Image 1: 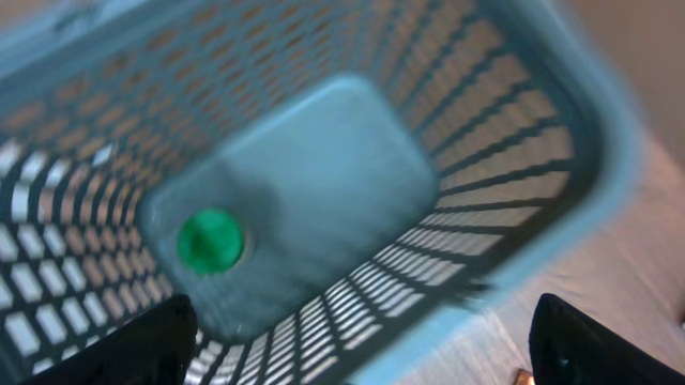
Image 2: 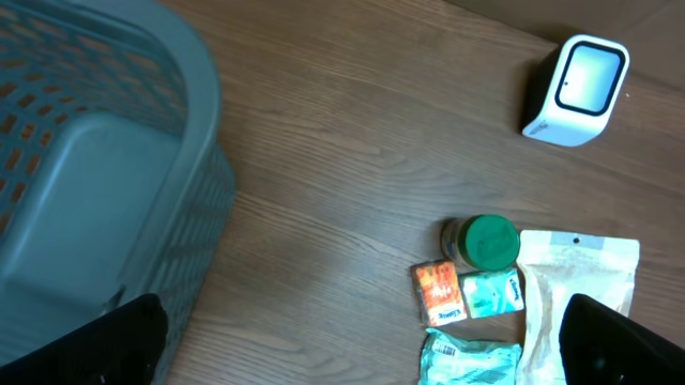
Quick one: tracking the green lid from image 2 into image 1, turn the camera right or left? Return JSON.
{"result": "left"}
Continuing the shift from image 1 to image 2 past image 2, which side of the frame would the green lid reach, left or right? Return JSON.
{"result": "right"}
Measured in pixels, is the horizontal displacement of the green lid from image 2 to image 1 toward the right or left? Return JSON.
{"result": "left"}
